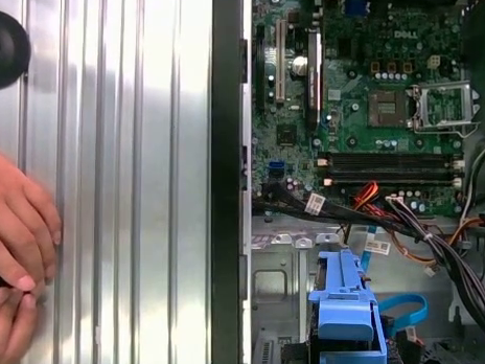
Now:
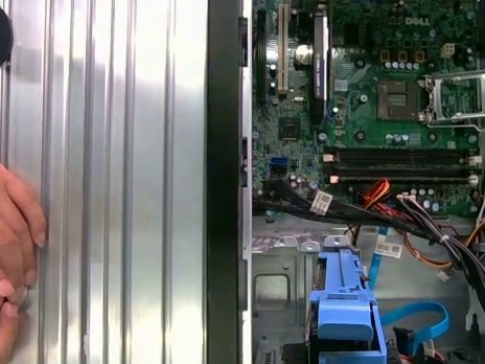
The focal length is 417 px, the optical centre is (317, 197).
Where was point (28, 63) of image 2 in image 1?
[44, 74]
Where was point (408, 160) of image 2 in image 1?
[396, 164]
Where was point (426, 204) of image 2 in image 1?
[414, 205]
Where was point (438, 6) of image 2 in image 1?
[425, 21]
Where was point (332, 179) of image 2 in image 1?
[326, 182]
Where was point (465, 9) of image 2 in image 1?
[450, 24]
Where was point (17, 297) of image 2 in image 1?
[38, 290]
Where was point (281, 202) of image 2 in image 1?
[278, 203]
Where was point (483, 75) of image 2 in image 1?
[466, 86]
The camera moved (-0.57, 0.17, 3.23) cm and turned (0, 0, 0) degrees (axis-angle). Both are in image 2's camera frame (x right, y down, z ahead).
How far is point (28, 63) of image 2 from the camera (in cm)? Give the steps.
Same point in image 1: (44, 74)
Lens distortion: small
With the camera's turn undone = (44, 74) rotated by (0, 0, 0) degrees = (44, 74)
Parallax in x = 44 - 28 = 16 px
Pixels from centre = 44 - 317 = -273 px
Depth = (focal length * move right - pixels from centre * move ahead) / parallax = (417 * (-0.57) - (-273) * 3.23) / 16 = (-237.69 - (-881.79)) / 16 = 644.1 / 16 = 40.3 cm
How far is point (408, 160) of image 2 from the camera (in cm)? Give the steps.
Same point in image 1: (396, 164)
Lens distortion: small
With the camera's turn undone = (396, 164) rotated by (0, 0, 0) degrees = (396, 164)
Parallax in x = 396 - 408 = -12 px
Pixels from centre = 396 - 317 = 79 px
Depth = (focal length * move right - pixels from centre * move ahead) / parallax = (417 * (-0.57) - 79 * 3.23) / (-12) = (-237.69 - 255.17) / (-12) = -492.86 / (-12) = 41.1 cm
